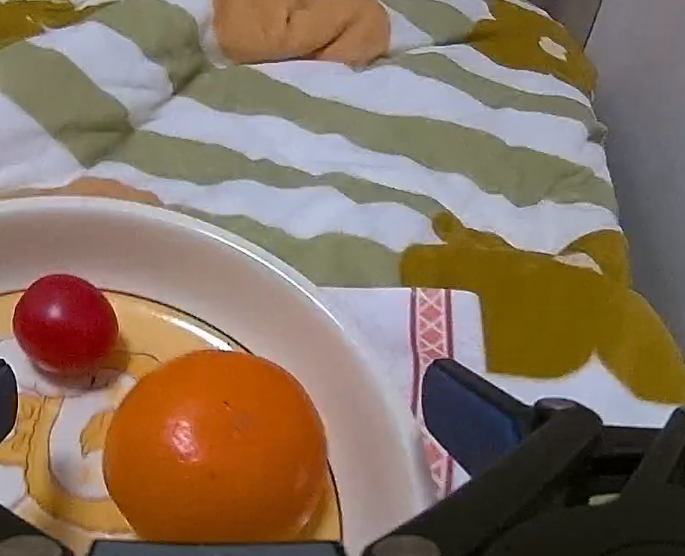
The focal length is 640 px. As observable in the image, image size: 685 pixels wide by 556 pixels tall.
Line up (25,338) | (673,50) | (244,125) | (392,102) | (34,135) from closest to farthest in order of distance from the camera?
(25,338) < (34,135) < (244,125) < (392,102) < (673,50)

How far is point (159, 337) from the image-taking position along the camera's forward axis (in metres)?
0.205

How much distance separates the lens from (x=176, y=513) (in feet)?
0.485

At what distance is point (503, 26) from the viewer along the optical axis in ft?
2.739

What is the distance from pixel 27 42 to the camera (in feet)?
1.668

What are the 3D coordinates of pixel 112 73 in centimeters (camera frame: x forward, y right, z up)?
(54.4, -20.7, 18.7)

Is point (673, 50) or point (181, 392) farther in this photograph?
point (673, 50)

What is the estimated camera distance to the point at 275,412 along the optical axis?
0.159 meters

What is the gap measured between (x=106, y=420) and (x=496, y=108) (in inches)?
23.89

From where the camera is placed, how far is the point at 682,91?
2.606 ft

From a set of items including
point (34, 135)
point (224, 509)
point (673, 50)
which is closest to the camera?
point (224, 509)

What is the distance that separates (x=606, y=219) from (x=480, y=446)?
52.8 centimetres

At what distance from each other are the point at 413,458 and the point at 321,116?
0.505m

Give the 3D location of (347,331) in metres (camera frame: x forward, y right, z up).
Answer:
(0.198, 0.002, -0.016)

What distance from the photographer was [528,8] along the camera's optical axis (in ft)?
3.071

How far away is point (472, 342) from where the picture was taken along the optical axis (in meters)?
0.260

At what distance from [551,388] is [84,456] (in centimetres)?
27.4

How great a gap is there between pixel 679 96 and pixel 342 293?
2.485ft

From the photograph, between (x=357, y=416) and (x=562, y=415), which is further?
(x=357, y=416)

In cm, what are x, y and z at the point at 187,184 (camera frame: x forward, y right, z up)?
(50.8, -12.5, 7.6)

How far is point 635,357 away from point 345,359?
0.868 feet

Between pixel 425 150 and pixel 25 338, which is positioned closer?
pixel 25 338

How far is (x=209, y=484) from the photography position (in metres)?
0.148
